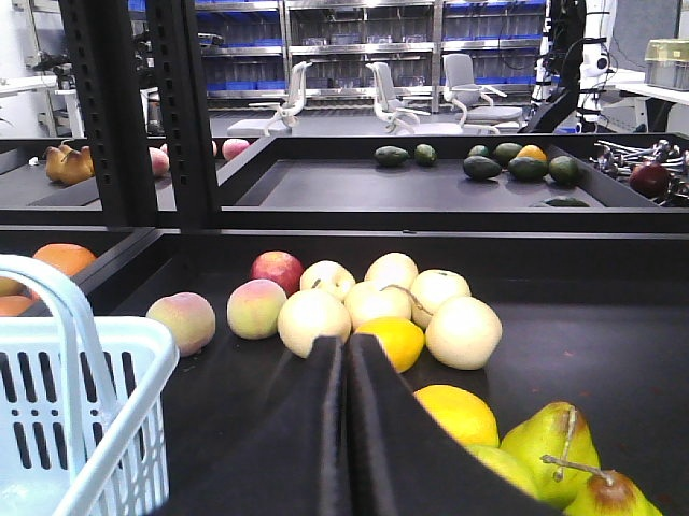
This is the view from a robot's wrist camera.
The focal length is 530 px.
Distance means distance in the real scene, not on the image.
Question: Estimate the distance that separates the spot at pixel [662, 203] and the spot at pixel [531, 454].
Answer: 89.7 centimeters

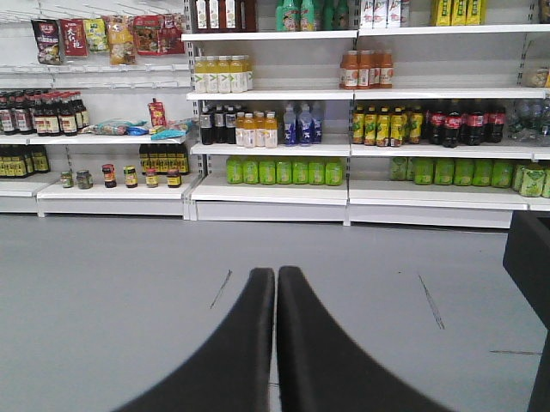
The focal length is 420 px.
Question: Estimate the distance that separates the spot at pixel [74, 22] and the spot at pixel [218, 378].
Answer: 283.5 centimeters

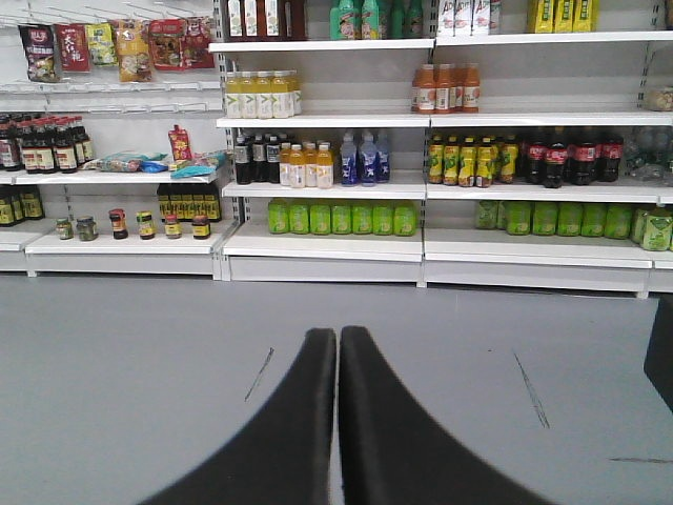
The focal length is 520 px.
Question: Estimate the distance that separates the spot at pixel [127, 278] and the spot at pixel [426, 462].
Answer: 251.1 centimeters

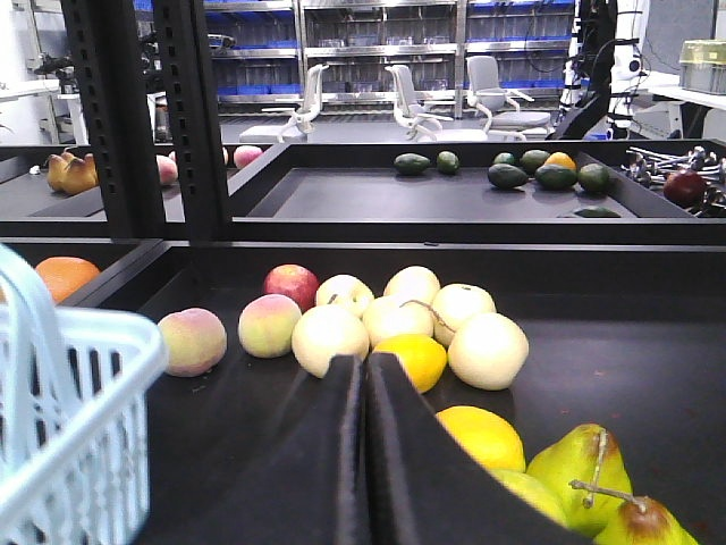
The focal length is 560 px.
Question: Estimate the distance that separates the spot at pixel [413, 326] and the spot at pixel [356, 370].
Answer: 53.6 centimeters

